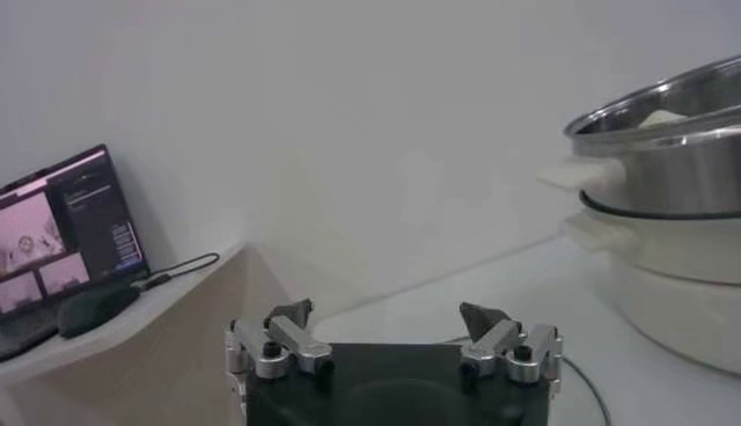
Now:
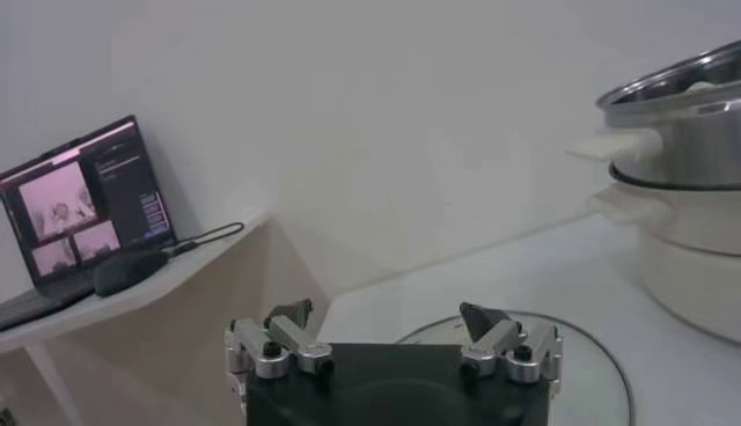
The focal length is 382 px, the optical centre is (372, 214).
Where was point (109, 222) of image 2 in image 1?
[78, 255]
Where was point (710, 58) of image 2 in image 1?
[667, 86]
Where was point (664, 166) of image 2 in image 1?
[629, 194]
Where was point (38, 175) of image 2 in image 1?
[2, 207]
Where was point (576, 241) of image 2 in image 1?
[552, 262]
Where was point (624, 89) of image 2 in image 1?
[589, 116]
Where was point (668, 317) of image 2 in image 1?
[643, 340]
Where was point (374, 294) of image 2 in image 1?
[355, 321]
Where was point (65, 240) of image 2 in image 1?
[30, 274]
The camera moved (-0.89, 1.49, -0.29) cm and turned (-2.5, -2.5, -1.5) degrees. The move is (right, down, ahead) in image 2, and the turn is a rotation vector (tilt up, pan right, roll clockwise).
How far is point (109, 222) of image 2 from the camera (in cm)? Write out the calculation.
Match in image 1: (78, 255)
Lens distortion: small
With the camera's turn undone = (78, 255) rotated by (2.5, 2.5, 1.5) degrees = (104, 230)
Parallax in y = 230 - 222 = 8 px, too small to triangulate
Estimated depth ~ 75.9 cm
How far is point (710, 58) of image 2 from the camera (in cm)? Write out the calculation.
Match in image 1: (667, 86)
Lens distortion: small
With the camera's turn undone = (667, 86) rotated by (2.5, 2.5, 1.5) degrees = (703, 71)
Parallax in y = 71 - 58 = 13 px
Pixels from centre = 71 - 214 = -143 px
Depth = (focal length * move down - pixels from centre * move ahead) / parallax = (382 * 1.49 - (-143) * (-0.29)) / 13 = (569.18 - 41.47) / 13 = 527.71 / 13 = 40.6 cm
